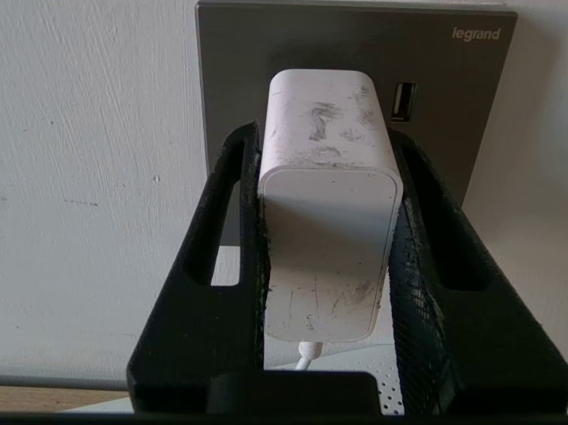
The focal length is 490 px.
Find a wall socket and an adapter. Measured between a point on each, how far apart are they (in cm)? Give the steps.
Wall socket: pixel (450, 66), depth ≈ 14.0 cm
Adapter: pixel (329, 200), depth ≈ 10.3 cm
Offset across the image ≈ 5.3 cm
Depth offset = 14.0 - 10.3 = 3.7 cm
Distance = sqrt(offset across the image^2 + depth offset^2) = sqrt(5.3^2 + 3.7^2) = 6.5 cm
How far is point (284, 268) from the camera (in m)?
0.114
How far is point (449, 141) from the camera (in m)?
0.153
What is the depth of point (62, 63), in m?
0.155
